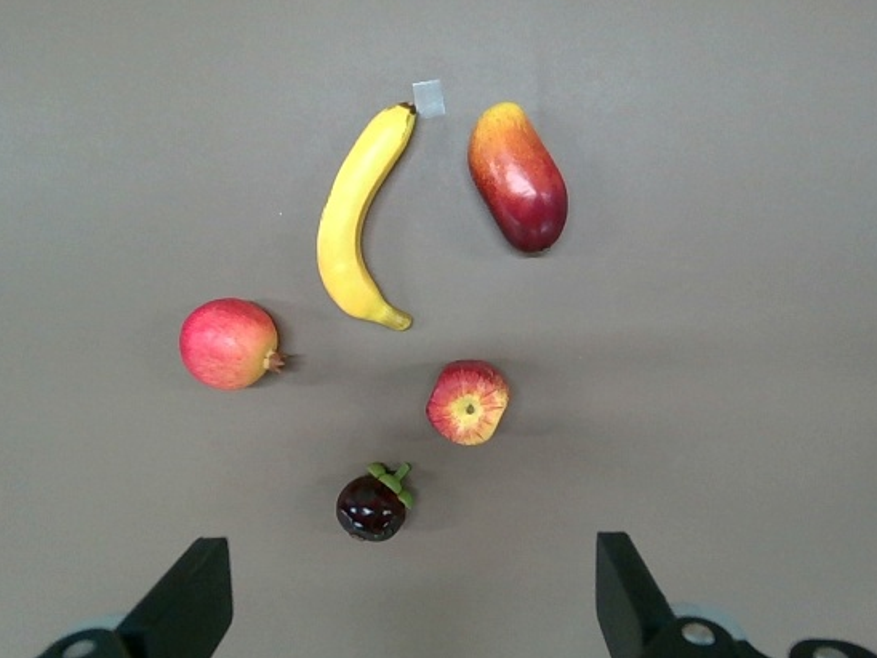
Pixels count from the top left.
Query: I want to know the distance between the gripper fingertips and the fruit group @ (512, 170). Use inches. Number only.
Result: 14.3
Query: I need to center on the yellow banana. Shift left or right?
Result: left
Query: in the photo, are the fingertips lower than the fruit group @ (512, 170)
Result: yes
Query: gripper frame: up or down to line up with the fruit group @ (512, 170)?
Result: up
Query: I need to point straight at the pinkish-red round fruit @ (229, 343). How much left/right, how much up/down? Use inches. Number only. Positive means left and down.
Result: [+6.8, -0.4]
